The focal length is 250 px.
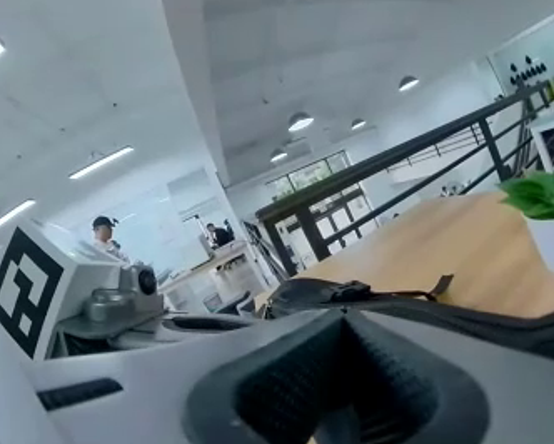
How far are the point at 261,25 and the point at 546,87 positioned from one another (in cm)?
389.2

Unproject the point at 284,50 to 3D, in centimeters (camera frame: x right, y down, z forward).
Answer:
(0.3, -296.9, 386.1)

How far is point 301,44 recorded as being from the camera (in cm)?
378.1

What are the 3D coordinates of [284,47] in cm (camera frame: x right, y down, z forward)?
(-0.2, -297.7, 377.6)

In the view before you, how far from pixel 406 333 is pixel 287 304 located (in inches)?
9.20

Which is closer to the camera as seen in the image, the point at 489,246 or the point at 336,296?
the point at 336,296

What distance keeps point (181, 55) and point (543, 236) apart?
1943 mm

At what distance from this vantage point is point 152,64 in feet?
10.07

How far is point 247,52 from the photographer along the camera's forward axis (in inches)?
144.93

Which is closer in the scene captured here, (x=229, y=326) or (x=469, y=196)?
(x=229, y=326)

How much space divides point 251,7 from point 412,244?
3722mm

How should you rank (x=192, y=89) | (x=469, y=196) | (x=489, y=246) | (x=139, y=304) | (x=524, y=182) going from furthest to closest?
(x=192, y=89)
(x=469, y=196)
(x=489, y=246)
(x=524, y=182)
(x=139, y=304)

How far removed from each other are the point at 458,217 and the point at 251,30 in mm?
3980

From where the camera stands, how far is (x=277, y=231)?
3.314 ft

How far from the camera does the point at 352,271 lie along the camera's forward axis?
2.230ft

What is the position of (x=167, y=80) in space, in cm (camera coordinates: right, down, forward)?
(-177.5, -207.8, 353.2)

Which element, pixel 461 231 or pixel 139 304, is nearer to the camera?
pixel 139 304

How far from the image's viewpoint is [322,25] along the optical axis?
3.42 metres

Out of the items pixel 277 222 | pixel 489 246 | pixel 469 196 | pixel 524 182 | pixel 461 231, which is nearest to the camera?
pixel 524 182

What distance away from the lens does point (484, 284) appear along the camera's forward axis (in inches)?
12.31

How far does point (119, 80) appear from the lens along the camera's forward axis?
3138mm

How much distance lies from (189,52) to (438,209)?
5.645 feet

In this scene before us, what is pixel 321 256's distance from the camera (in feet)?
3.43
